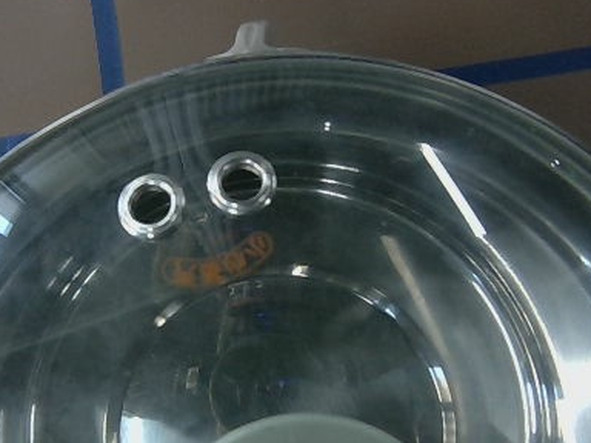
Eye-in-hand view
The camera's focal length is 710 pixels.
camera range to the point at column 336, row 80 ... 18 centimetres.
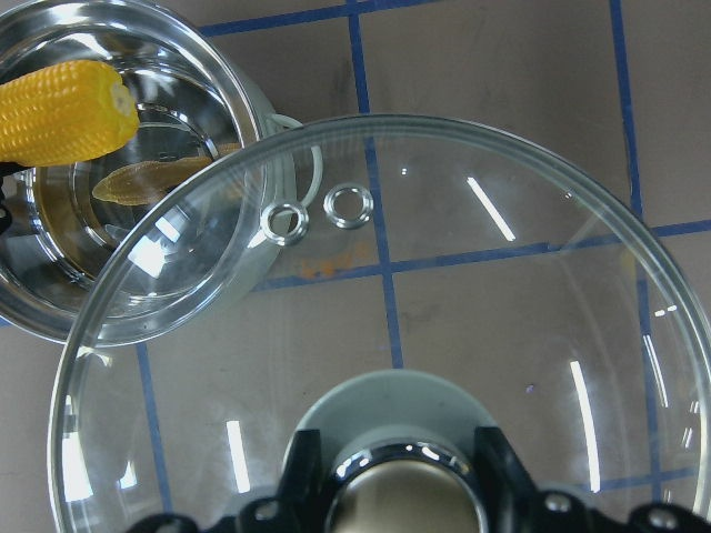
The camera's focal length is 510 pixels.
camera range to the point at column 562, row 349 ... 43 centimetres.
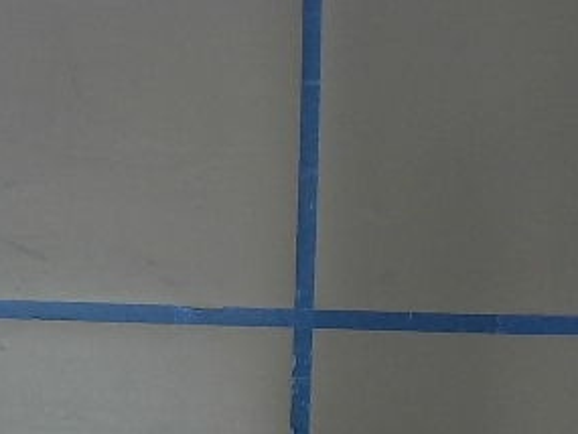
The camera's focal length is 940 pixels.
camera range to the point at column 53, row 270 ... 48 centimetres.
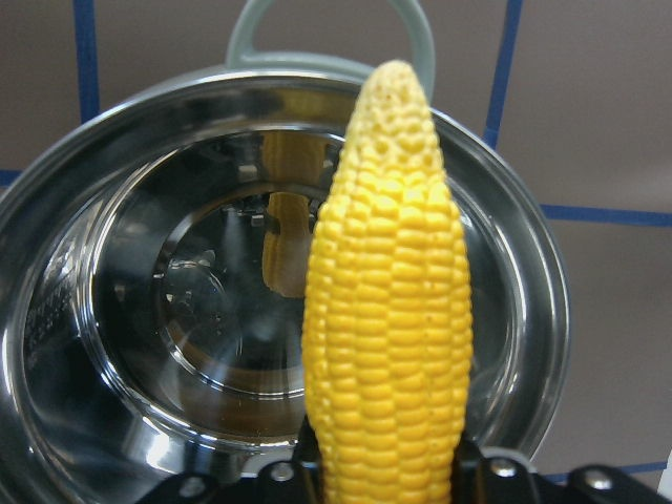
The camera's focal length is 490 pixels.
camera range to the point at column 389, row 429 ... 11 centimetres.
